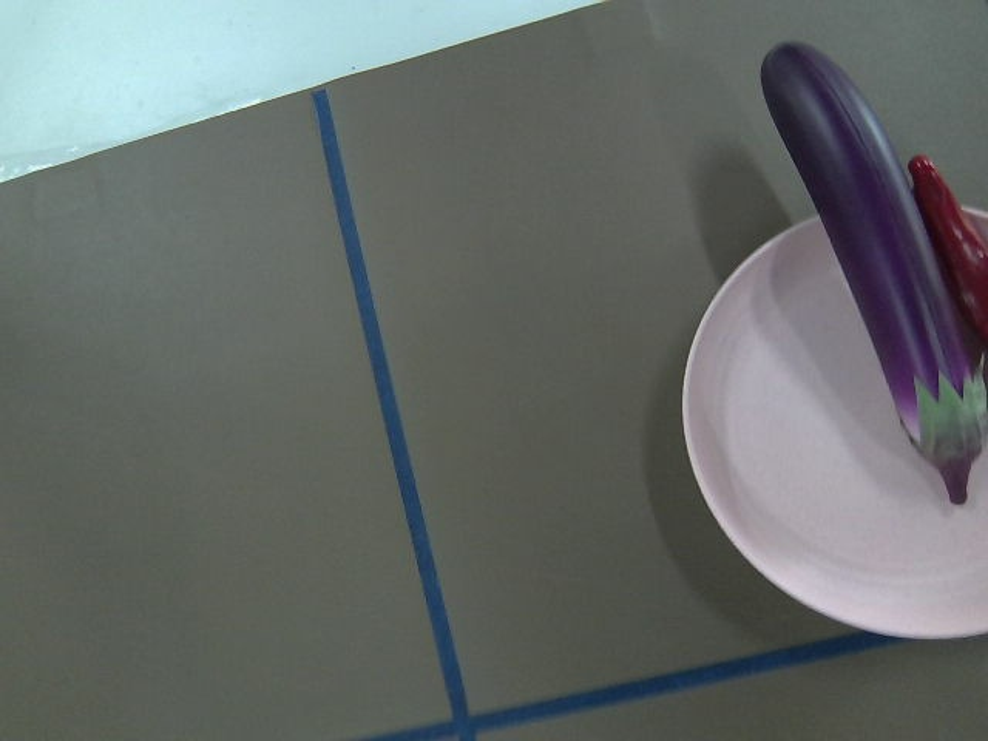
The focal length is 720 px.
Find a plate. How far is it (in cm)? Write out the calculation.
Position in the image: (814, 479)
Edge pixels: (715, 297), (958, 636)
Size in the image = √((958 − 715)² + (636 − 297)²) = 417 px
Real size ≈ 20.3 cm
Distance from the camera = focal length × real size / size in the image = 720 × 20.3 / 417 = 35.1 cm
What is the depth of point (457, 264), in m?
0.43
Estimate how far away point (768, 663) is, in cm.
38.7
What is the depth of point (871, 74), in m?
0.41
